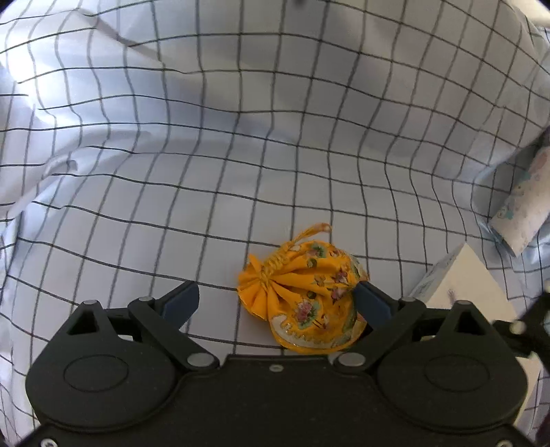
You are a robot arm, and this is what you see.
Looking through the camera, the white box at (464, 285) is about 15.1 cm away.
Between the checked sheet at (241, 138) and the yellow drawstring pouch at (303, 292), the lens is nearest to the yellow drawstring pouch.
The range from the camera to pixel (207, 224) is 20.2 cm.
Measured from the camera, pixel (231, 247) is 19.7 cm away.
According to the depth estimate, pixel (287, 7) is 14.6 cm from the camera.
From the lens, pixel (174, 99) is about 19.7 cm away.
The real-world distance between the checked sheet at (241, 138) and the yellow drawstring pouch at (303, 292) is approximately 16.7 cm.
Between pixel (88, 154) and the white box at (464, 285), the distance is 35.4 cm.
